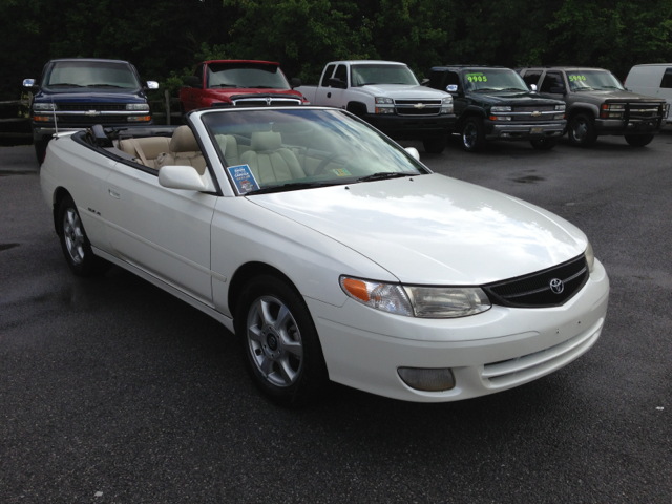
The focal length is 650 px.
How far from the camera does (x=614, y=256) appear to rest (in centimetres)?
620

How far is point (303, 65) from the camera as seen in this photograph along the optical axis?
22.5 meters

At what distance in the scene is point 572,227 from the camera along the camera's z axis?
377 cm

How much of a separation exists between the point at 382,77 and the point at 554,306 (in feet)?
39.6

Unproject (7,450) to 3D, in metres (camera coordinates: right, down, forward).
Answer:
(-1.49, 0.90, 2.95)

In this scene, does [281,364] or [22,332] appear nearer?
[281,364]

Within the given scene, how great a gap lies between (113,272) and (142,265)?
54.5 inches

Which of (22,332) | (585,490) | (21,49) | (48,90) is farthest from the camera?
(21,49)

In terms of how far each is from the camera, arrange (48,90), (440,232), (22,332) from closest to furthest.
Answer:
1. (440,232)
2. (22,332)
3. (48,90)

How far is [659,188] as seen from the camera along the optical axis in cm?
1020

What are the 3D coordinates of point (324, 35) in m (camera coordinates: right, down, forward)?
(-0.37, -7.22, 21.67)

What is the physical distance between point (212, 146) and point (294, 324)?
4.39ft

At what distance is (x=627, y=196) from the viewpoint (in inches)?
371

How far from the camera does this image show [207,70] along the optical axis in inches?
530

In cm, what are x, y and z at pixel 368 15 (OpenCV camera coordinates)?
(124, -916, 2517)

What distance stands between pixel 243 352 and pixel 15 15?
97.4ft

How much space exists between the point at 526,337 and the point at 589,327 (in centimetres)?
58

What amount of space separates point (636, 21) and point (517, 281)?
70.9 feet

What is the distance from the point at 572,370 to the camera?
3.78 metres

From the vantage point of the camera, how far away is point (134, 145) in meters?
5.29

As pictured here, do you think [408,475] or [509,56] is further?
[509,56]

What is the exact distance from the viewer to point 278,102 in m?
12.1
